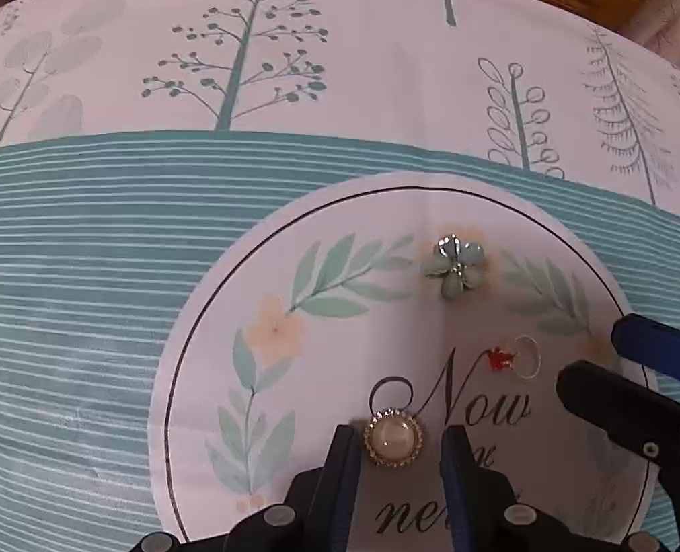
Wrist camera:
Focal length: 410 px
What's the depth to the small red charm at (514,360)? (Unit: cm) Its depth is about 14.0 cm.
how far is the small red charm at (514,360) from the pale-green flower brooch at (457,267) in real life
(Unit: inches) Best guess: 1.6 in.
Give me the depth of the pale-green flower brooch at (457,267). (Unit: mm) 147 mm.
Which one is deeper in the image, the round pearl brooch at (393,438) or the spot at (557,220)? The spot at (557,220) is farther.
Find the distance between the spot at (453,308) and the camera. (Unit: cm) Roughly 14.4 cm.
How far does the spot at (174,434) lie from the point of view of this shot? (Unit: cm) Around 12.4 cm.
